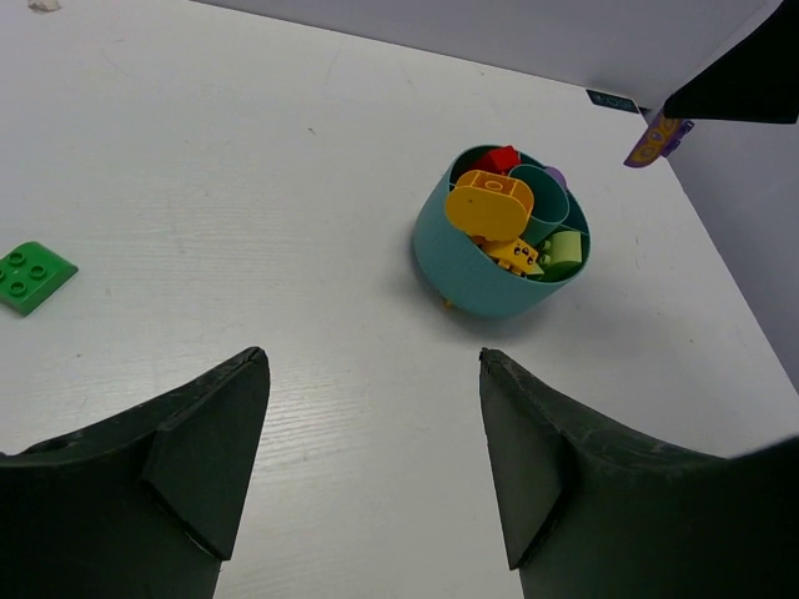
TCP lateral offset to the lime green brick at (34, 271): left 23.8 centimetres
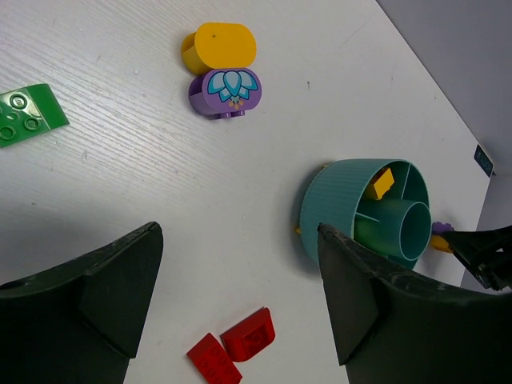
TCP lateral offset to the purple two-by-four brick at (221, 94): left 2.2 centimetres
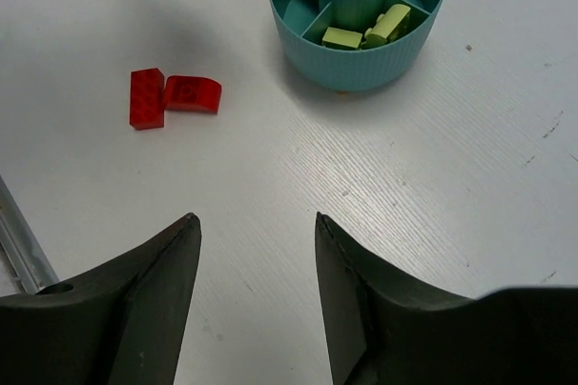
TCP lateral offset to the lime green lego at (340, 39): right 6.3 centimetres
